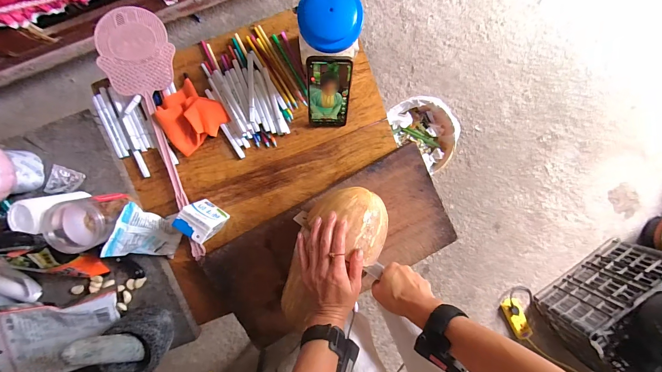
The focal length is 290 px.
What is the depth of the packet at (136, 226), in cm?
56.1
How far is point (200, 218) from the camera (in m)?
0.555
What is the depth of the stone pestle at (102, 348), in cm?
49.1
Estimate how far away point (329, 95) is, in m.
0.536
